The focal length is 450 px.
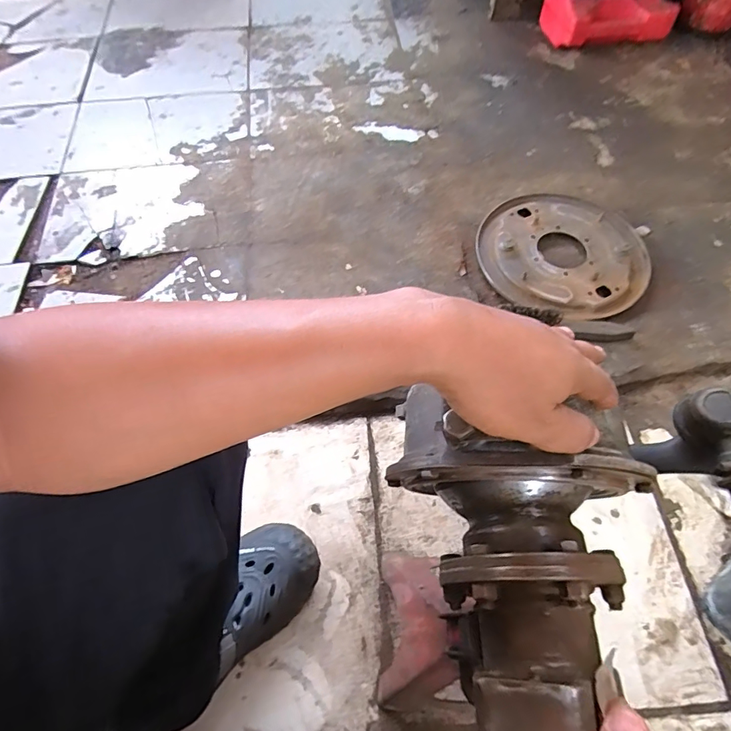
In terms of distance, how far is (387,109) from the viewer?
98.8 centimetres

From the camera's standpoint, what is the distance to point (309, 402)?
221 millimetres

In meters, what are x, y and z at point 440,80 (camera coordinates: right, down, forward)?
(0.170, -0.646, 1.023)

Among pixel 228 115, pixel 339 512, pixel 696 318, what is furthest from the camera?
pixel 228 115

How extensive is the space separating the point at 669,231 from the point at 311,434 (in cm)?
74.7

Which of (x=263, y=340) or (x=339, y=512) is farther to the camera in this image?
(x=339, y=512)

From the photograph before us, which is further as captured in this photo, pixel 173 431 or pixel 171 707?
pixel 171 707

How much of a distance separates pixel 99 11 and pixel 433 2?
81.5cm

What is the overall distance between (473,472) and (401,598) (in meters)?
0.31

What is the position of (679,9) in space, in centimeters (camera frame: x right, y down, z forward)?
(66.0, -75.0, 95.0)

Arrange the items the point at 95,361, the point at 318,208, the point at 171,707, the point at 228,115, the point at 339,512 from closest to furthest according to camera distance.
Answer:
the point at 95,361 < the point at 171,707 < the point at 339,512 < the point at 318,208 < the point at 228,115

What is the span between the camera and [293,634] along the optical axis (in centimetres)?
56.5

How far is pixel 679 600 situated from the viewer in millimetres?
582

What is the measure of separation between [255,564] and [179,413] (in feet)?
1.36

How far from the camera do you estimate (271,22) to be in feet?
3.51

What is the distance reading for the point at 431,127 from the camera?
0.96m

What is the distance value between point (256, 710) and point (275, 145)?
0.96 metres

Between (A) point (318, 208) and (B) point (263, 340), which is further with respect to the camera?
(A) point (318, 208)

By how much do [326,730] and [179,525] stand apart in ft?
1.35

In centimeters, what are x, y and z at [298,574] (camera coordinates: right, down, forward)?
(-8.2, 25.5, 55.1)

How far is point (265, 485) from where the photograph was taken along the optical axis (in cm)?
64.7

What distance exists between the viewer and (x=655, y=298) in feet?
2.48

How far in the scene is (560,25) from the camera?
0.99 m
